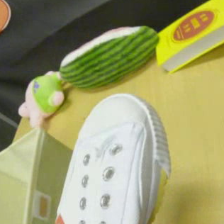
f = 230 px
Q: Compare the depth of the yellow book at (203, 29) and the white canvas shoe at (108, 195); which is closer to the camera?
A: The nearer one is the white canvas shoe.
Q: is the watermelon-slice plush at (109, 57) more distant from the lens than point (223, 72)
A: yes
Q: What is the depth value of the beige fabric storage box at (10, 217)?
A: That's 40.1 cm.
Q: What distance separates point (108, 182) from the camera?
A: Maybe 12.4 cm.
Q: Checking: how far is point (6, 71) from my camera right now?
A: Around 87.7 cm.
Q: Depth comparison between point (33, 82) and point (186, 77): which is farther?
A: That would be point (33, 82).
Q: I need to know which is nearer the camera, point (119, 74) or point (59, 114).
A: Point (119, 74) is in front.
